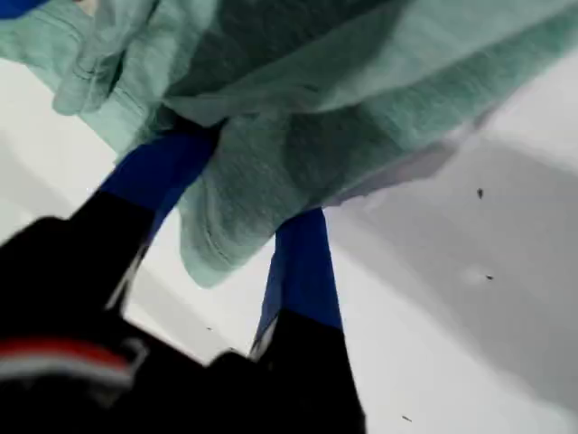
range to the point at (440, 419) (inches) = 6.8
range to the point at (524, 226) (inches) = 4.3
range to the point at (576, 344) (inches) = 4.9
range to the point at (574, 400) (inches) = 5.4
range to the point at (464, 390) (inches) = 6.2
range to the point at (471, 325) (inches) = 5.3
